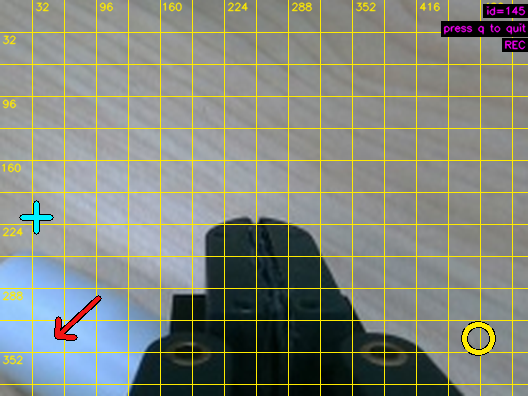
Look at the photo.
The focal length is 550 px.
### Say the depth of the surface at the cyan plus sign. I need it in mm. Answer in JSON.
{"value_mm": 138}

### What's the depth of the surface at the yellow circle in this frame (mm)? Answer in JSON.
{"value_mm": 120}

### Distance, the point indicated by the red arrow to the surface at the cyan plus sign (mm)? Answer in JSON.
{"value_mm": 40}

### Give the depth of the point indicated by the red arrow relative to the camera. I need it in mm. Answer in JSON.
{"value_mm": 110}

